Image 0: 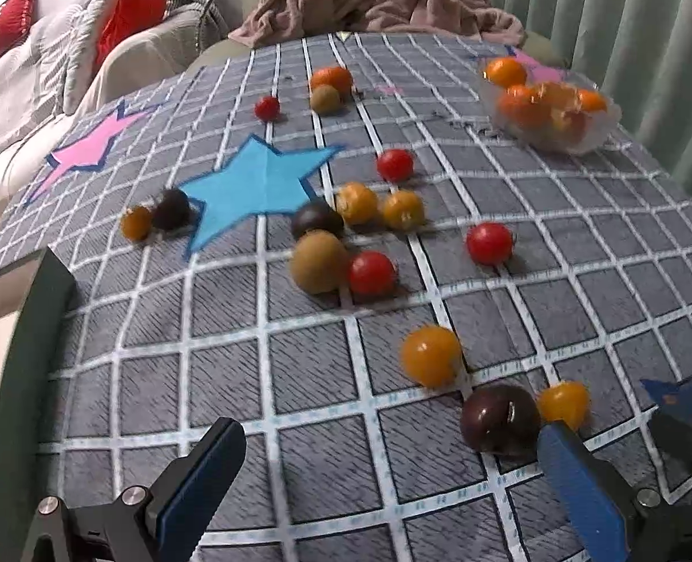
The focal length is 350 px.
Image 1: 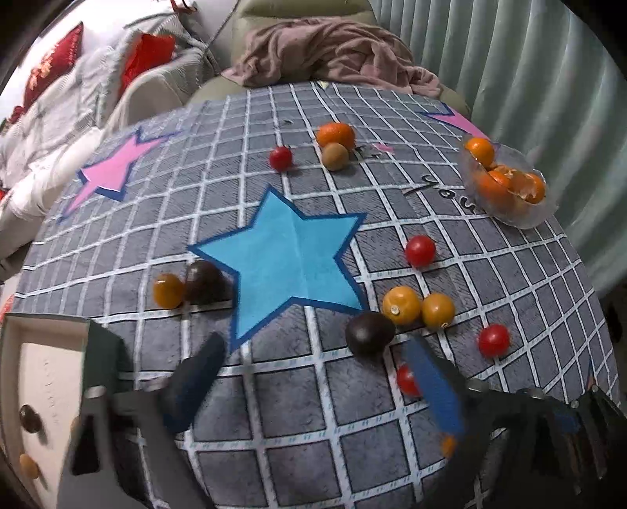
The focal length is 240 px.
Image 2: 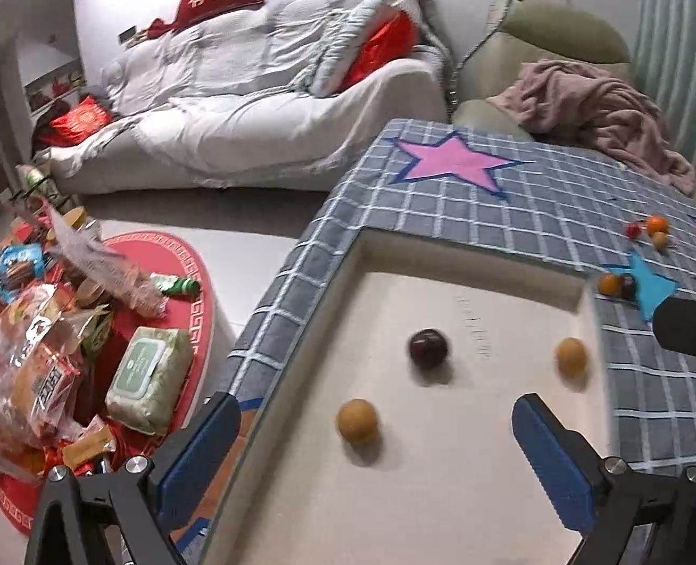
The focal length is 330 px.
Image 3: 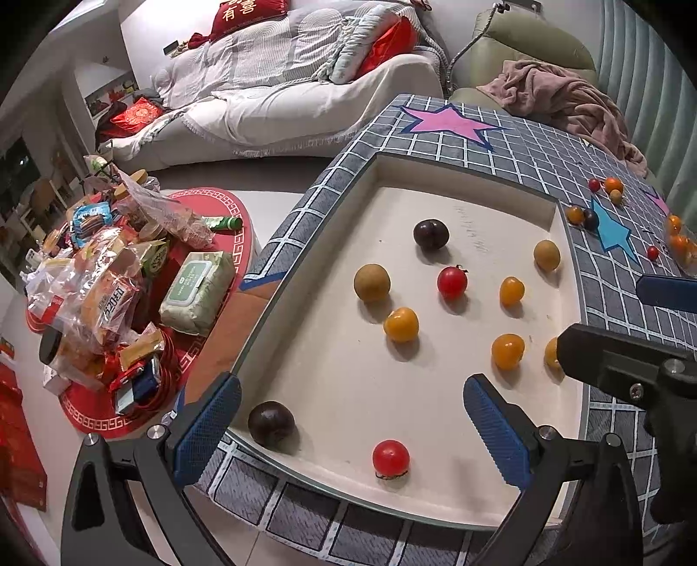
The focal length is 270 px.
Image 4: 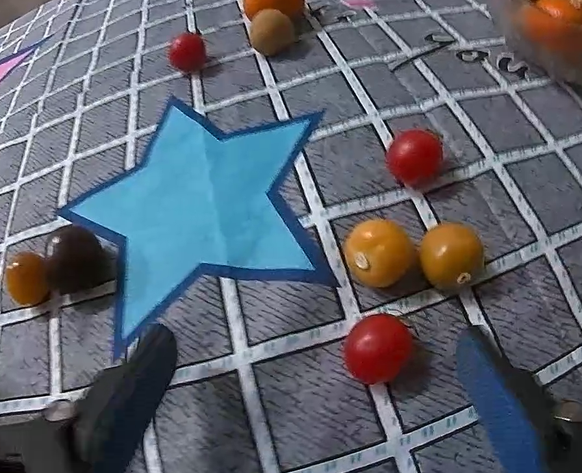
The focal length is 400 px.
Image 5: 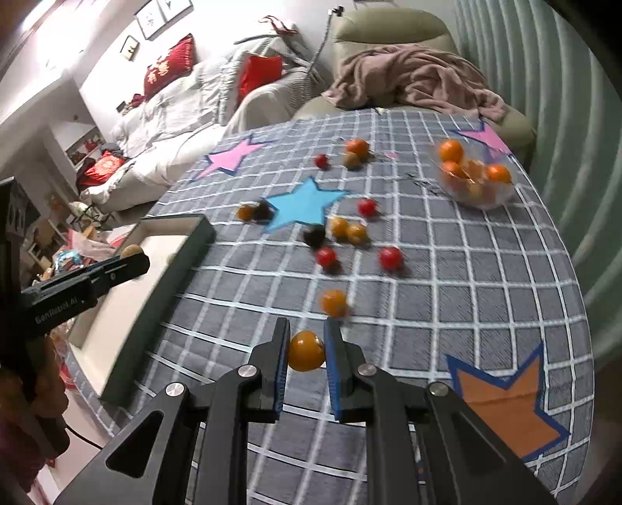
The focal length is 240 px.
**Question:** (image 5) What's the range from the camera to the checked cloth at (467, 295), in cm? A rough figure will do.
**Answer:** The camera is 18 cm from the checked cloth at (467, 295).

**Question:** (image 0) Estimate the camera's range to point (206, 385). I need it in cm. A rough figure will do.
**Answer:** Its depth is about 14 cm.

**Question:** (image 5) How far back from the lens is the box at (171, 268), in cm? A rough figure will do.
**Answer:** I'd estimate 27 cm.

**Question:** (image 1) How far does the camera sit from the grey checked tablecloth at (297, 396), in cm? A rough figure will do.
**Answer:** The grey checked tablecloth at (297, 396) sits about 11 cm away.

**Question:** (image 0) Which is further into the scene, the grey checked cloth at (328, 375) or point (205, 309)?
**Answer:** That's point (205, 309).

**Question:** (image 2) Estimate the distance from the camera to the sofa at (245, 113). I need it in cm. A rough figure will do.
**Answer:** Roughly 106 cm from the viewpoint.

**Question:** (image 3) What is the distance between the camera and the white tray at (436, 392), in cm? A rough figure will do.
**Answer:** About 15 cm from the camera.

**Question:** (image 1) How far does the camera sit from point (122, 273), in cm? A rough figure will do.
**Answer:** Looks like 15 cm.

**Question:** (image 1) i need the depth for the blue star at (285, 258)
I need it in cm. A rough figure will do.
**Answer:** The blue star at (285, 258) sits about 16 cm away.

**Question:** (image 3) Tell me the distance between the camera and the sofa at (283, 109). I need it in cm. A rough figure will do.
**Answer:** About 92 cm from the camera.

